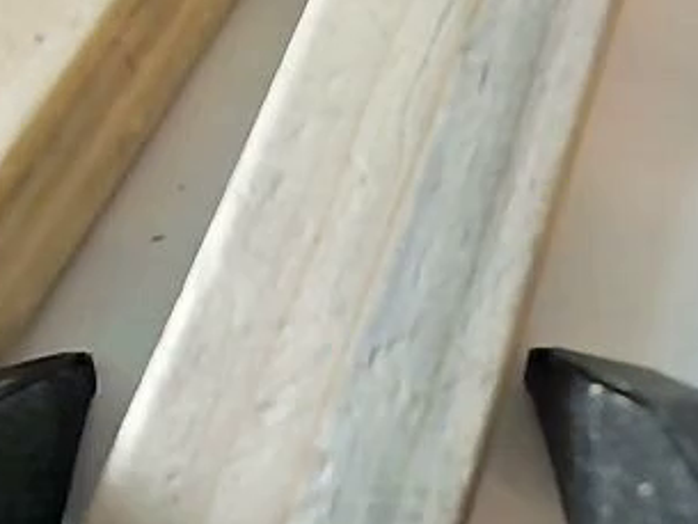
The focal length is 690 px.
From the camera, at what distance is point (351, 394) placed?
8.0 cm

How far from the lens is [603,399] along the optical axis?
76mm

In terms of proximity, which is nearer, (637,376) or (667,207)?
(637,376)

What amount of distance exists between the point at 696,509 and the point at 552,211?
4.1 cm

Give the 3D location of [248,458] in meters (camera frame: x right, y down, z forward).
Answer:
(-0.012, 0.023, 0.078)

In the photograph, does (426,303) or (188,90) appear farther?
(188,90)

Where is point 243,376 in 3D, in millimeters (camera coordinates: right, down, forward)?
(-13, 14, 82)

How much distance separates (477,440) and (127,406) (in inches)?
2.03

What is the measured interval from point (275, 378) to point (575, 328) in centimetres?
5.0

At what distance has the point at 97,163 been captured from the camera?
104 millimetres

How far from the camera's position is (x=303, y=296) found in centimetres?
8.5

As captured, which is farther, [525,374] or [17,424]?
[525,374]

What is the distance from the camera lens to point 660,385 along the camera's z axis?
7.4 cm

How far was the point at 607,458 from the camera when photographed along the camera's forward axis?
0.075m

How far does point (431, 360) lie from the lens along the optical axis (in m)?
0.082

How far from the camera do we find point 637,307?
0.107 meters

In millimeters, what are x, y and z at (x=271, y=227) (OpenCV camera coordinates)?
(-10, -4, 89)

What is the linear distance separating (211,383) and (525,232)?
0.043 meters

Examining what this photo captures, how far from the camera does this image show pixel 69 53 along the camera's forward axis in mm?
95

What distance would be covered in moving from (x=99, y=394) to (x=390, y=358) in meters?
0.045
